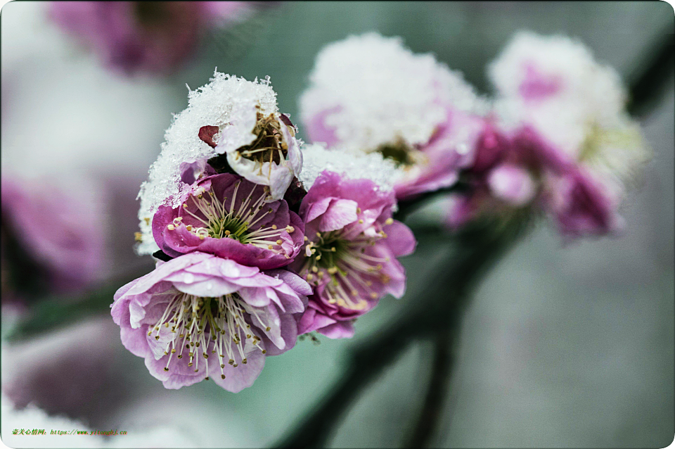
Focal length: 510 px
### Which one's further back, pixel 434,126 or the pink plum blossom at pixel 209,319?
pixel 434,126

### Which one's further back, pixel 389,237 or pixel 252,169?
pixel 389,237

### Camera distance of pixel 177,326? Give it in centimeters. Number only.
6.2

